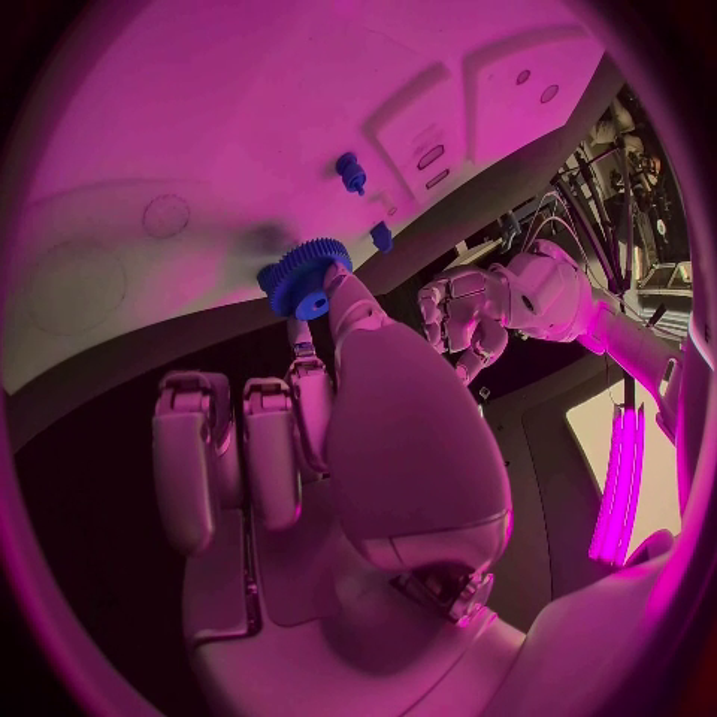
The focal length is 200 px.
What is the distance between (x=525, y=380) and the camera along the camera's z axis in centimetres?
248.7

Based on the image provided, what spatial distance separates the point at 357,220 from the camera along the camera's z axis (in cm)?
17.0

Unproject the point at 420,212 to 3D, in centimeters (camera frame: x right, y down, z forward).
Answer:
(8.5, -14.4, 21.7)

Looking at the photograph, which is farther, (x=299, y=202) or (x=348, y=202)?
(x=348, y=202)

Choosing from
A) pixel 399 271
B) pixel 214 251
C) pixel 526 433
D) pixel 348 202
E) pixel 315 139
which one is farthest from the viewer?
pixel 526 433

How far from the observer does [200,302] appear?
0.439ft

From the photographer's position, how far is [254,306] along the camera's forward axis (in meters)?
0.21

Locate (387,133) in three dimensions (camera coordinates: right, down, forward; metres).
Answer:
(0.019, -0.098, 0.082)

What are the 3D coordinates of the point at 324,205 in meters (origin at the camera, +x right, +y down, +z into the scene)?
(-0.019, -0.088, 0.128)

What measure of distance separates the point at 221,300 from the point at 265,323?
13.7 cm

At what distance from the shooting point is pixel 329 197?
12.4cm

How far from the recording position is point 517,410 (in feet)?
7.30

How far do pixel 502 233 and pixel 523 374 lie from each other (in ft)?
7.61

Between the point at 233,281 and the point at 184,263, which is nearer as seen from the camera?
the point at 184,263

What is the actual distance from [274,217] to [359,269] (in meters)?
0.21

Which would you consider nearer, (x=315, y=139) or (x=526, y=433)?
(x=315, y=139)

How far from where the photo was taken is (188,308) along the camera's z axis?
5.04 inches

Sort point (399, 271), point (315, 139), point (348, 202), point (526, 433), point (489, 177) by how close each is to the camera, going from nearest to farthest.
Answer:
1. point (315, 139)
2. point (348, 202)
3. point (489, 177)
4. point (399, 271)
5. point (526, 433)

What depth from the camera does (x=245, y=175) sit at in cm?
7.3

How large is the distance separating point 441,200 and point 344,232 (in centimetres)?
14.2

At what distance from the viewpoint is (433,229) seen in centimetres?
30.8

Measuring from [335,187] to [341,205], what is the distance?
22mm

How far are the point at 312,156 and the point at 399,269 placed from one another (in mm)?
418
